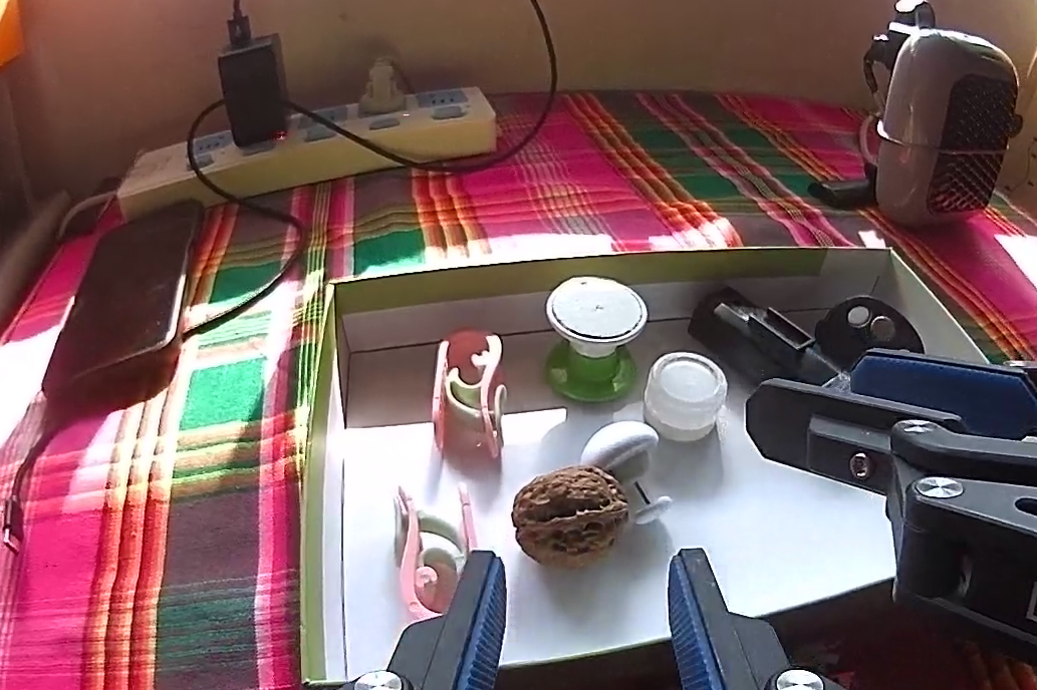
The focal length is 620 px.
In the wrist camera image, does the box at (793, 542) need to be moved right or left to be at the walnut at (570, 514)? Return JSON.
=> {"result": "left"}
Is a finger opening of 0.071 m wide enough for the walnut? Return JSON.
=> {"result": true}
